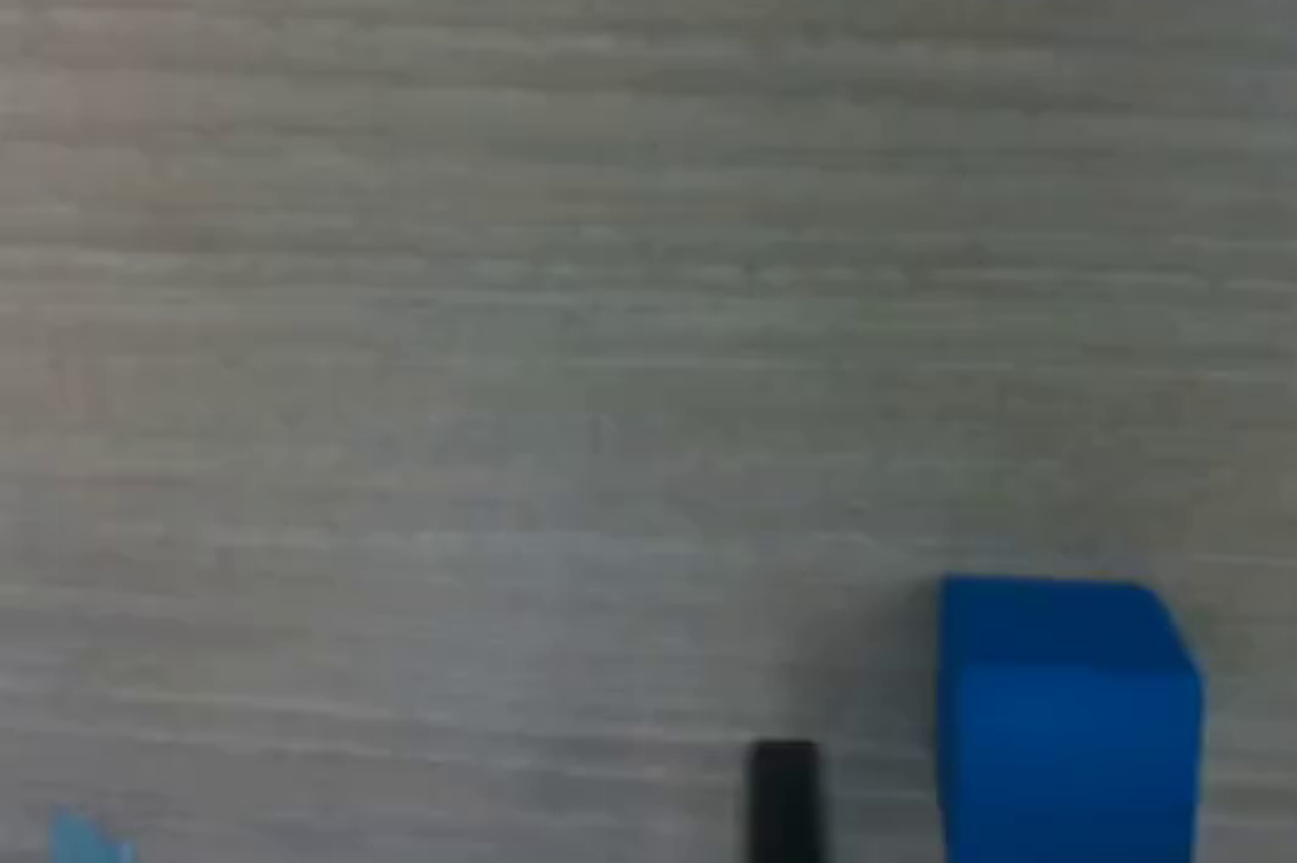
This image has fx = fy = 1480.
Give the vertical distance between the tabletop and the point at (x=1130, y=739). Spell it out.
Twenty-seven millimetres.

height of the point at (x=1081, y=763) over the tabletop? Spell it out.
Twenty-seven millimetres.

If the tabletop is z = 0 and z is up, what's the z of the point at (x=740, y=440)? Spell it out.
Zero millimetres.

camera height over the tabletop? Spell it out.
One hundred seventy-two millimetres.

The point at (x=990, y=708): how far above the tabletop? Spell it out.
Twenty-six millimetres.

